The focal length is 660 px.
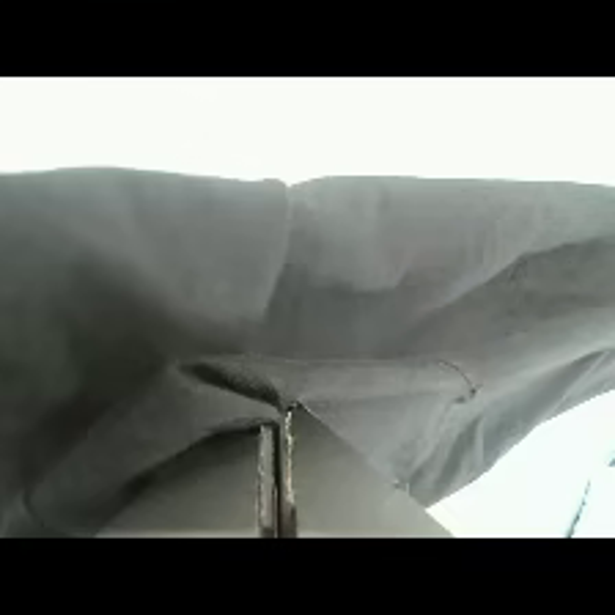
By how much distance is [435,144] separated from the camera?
0.899 ft

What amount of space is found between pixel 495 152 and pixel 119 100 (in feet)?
0.66

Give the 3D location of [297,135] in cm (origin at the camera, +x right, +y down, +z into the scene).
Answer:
(0.4, -6.0, 21.8)

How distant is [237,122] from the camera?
199 mm

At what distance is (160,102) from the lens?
17.8cm

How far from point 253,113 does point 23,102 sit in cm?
7.2

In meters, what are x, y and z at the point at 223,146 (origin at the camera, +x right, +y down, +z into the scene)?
(-0.019, -0.052, 0.199)

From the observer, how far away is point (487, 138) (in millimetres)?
300

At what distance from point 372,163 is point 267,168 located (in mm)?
54

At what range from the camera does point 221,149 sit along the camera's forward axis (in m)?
0.20

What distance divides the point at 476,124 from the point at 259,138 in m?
0.13

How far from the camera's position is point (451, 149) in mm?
284

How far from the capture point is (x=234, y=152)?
0.20 metres

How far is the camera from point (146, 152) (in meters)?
0.18

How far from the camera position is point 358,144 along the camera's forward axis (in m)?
0.24

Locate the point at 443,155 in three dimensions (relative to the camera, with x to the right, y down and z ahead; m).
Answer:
(0.067, -0.070, 0.281)
